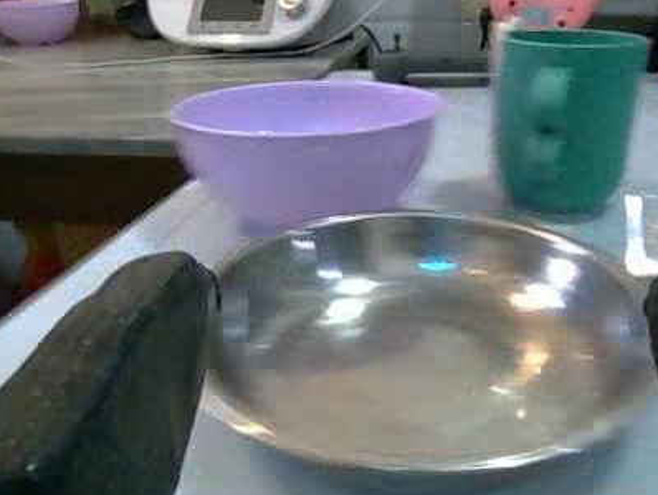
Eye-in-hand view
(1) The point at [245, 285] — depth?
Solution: 259 mm
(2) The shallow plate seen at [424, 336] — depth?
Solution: 260 mm
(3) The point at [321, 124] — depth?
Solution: 424 mm
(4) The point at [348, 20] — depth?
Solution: 1069 mm
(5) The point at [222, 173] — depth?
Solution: 327 mm
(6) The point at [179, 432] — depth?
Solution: 86 mm
